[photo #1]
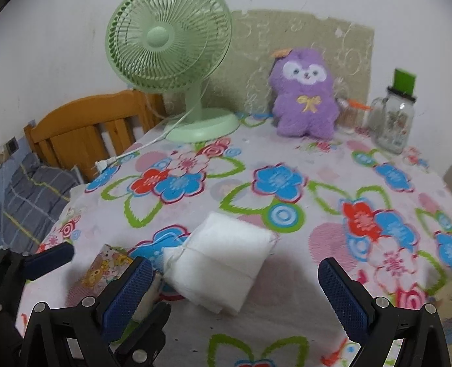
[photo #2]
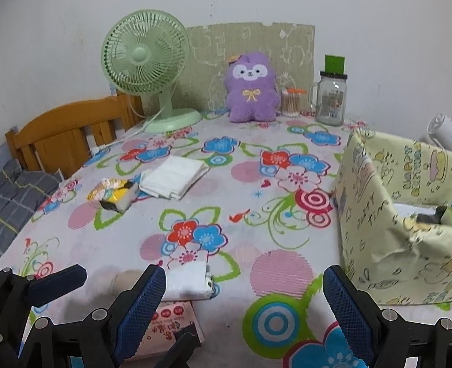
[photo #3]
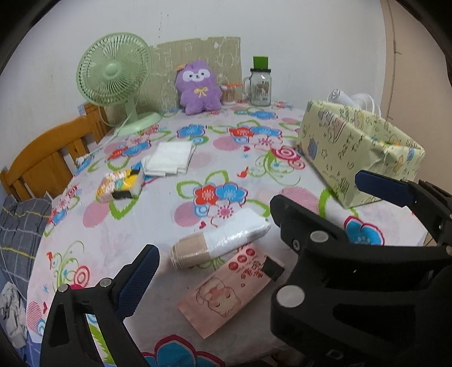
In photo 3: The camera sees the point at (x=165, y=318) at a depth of 4.6 inches.
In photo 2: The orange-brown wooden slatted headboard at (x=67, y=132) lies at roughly 30.3 inches from the camera.
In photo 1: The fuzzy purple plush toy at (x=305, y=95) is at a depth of 13.4 inches.
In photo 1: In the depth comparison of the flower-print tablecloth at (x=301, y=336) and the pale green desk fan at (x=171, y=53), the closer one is the flower-print tablecloth.
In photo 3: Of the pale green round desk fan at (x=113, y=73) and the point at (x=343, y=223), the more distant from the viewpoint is the pale green round desk fan at (x=113, y=73).
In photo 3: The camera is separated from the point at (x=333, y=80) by 25.2 inches.
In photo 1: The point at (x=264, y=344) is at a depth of 4.5 inches.
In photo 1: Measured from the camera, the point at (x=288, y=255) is 7.0 inches away.
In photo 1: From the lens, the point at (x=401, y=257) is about 5.8 inches away.
